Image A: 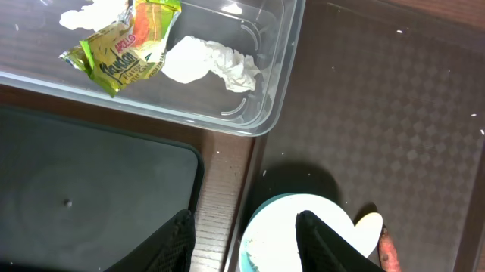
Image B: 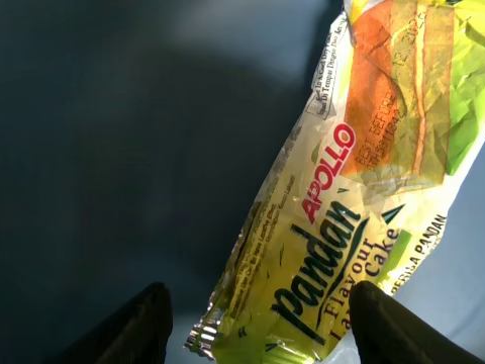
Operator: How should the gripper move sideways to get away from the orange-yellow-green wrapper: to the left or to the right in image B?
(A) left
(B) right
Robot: A
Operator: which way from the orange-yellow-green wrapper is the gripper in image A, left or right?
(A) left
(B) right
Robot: B
